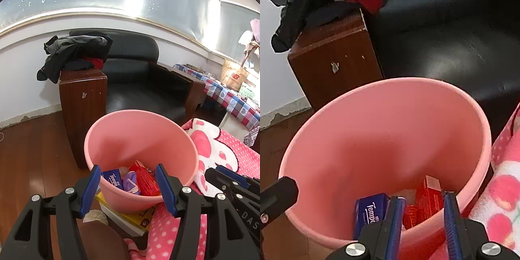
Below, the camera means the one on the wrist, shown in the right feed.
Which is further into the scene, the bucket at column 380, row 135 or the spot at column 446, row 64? The spot at column 446, row 64
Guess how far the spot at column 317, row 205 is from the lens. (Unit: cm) 28.2 cm
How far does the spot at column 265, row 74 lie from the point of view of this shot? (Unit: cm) 123.3 cm
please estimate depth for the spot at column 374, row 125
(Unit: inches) 13.6 in
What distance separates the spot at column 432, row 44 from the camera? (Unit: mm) 776 mm
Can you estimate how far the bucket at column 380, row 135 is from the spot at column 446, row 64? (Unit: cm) 40.1 cm
